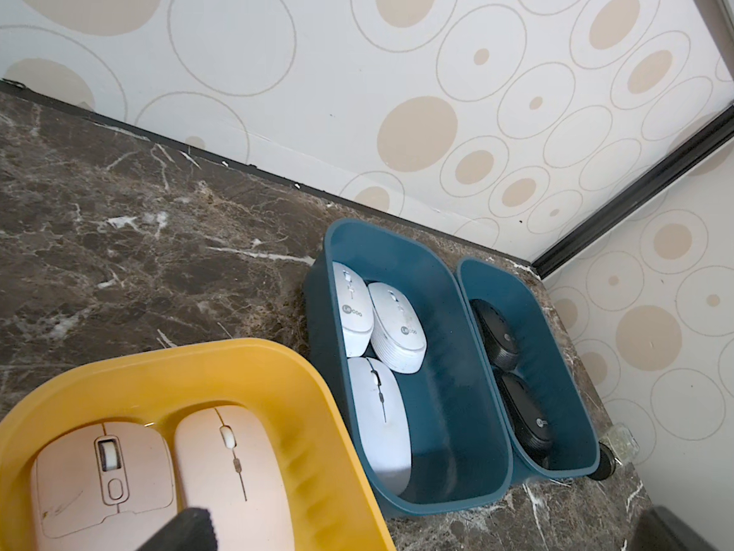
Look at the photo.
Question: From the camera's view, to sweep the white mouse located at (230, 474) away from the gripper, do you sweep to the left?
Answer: yes

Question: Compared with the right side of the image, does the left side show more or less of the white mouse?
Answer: more

